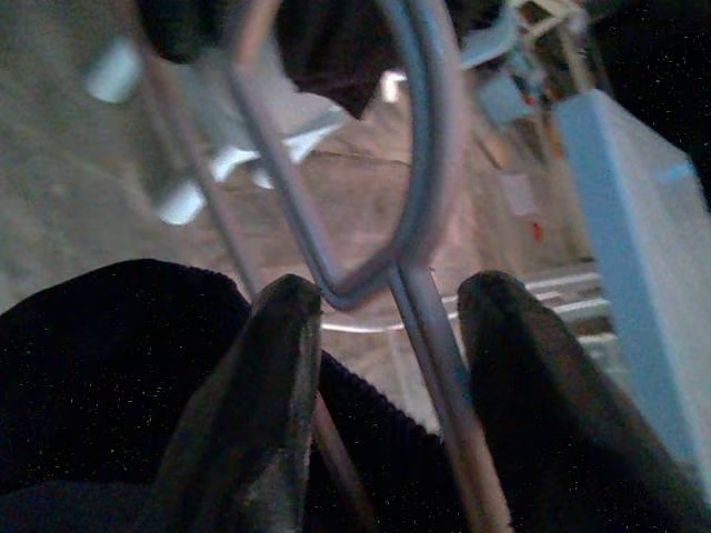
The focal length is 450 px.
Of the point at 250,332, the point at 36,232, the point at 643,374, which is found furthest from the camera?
the point at 36,232

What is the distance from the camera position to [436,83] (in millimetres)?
83

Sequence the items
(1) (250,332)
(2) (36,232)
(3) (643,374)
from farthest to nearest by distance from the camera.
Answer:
(2) (36,232) → (3) (643,374) → (1) (250,332)

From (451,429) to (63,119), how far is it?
0.93 meters

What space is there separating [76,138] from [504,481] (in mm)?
931

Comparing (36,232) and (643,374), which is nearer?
(643,374)

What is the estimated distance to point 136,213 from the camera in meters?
0.82

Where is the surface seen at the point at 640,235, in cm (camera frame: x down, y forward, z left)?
(-2.6, 46.9, -29.7)

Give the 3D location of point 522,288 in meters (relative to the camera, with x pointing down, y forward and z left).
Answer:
(0.005, 0.086, -0.032)

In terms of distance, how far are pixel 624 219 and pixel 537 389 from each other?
0.47 meters

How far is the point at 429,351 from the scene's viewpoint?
0.09 metres

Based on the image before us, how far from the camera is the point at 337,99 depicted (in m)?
0.53

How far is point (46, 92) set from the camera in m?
0.79

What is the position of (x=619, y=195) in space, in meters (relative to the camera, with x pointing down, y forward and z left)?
(-0.067, 0.463, -0.272)

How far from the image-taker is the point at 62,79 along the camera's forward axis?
2.673ft

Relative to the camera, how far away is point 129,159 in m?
0.84

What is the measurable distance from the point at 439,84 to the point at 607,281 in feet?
1.51

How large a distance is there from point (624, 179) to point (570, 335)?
47.6 cm

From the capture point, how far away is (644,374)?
453mm

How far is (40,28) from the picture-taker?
0.82m

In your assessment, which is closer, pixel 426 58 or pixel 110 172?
pixel 426 58
